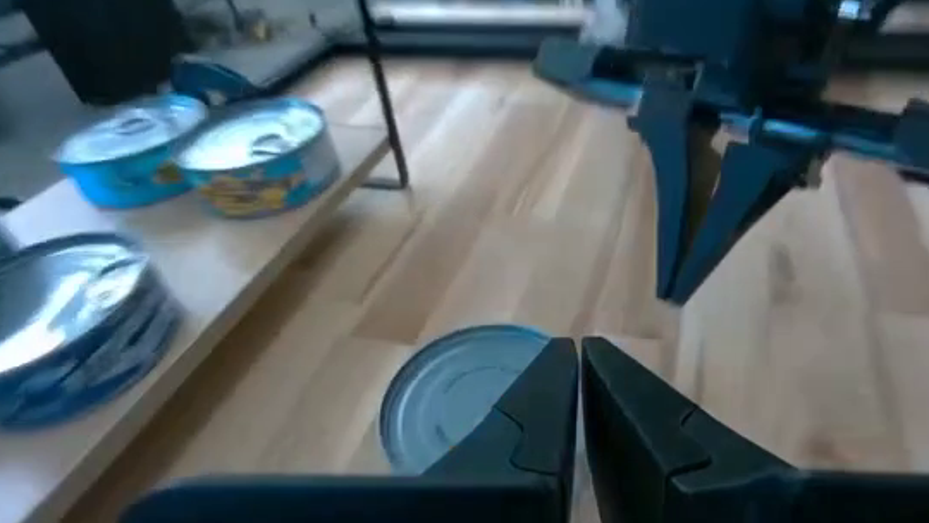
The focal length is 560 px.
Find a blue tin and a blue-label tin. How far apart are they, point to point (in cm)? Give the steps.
Blue tin: at (117, 153), depth: about 31.3 cm
Blue-label tin: at (258, 162), depth: about 29.4 cm
Gap across the image: about 9.1 cm
Depth gap = 31.3 - 29.4 = 1.9 cm
Straight-line distance = sqrt(gap across the image^2 + depth gap^2) = sqrt(9.1^2 + 1.9^2) = 9.3 cm
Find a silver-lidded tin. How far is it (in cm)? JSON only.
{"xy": [78, 312], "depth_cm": 21.5}
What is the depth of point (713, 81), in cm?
21.9
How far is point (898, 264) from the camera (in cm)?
30.8
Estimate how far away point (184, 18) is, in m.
3.50
